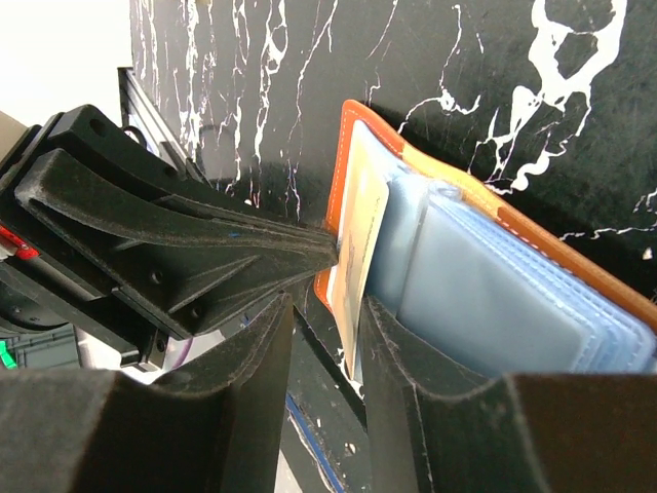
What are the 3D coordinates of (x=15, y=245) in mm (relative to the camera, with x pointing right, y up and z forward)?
(-104, 2, 132)

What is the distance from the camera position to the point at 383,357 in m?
0.088

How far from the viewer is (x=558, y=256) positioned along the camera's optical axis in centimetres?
10.0

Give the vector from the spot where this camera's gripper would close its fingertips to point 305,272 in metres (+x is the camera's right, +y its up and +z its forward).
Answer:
(-0.010, 0.009, 0.042)

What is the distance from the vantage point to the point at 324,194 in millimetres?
204

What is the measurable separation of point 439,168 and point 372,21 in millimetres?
73

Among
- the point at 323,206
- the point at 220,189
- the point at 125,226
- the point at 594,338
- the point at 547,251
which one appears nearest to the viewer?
the point at 594,338

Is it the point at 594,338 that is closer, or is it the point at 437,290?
the point at 594,338

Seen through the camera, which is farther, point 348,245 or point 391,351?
point 348,245

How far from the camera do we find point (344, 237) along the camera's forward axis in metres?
0.175

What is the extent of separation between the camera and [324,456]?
261 mm

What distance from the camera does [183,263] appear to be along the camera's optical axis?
17.5 cm

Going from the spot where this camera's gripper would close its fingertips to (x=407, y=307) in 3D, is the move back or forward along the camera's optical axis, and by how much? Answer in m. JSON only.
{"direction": "back", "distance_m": 0.019}

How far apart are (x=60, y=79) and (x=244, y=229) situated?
1.785 feet

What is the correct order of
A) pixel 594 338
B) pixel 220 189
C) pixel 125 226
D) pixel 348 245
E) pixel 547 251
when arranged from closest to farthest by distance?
1. pixel 594 338
2. pixel 547 251
3. pixel 125 226
4. pixel 348 245
5. pixel 220 189

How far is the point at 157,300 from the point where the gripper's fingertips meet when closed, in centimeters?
7.5

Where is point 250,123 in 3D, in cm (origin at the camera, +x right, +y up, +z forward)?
(-5.1, 8.2, 26.0)

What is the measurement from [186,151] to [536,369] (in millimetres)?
375

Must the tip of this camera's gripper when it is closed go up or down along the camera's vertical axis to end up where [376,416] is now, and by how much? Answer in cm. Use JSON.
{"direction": "down", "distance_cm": 2.1}

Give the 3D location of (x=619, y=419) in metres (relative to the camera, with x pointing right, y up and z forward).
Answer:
(0.023, -0.013, 0.031)

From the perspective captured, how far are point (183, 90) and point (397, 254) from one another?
1.051 feet

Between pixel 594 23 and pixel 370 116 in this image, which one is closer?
pixel 594 23

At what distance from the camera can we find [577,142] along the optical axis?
0.102 m

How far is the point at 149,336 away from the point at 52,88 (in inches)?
20.98

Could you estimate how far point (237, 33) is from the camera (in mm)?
254

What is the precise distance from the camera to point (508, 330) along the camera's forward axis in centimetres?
9.8

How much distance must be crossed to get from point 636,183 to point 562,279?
0.029 m
